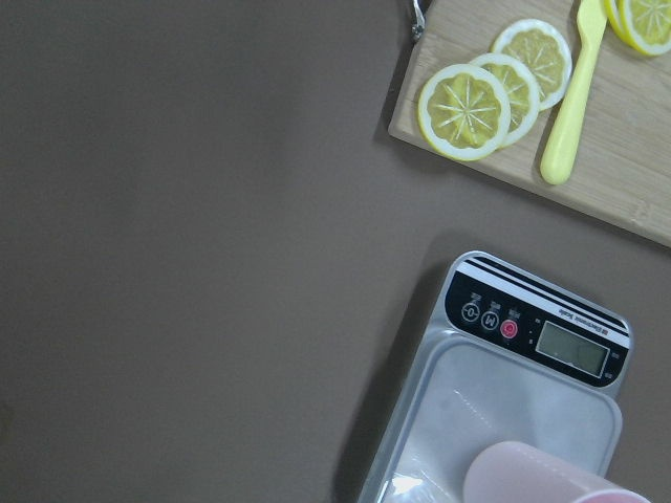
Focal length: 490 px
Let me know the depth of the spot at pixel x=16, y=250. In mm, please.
271
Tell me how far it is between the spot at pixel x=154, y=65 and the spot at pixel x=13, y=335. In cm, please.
17.3
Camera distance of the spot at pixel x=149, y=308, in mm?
287
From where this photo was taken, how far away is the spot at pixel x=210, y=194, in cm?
29.2
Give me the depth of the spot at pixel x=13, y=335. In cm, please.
27.2
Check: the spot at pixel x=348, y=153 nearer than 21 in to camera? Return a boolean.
true
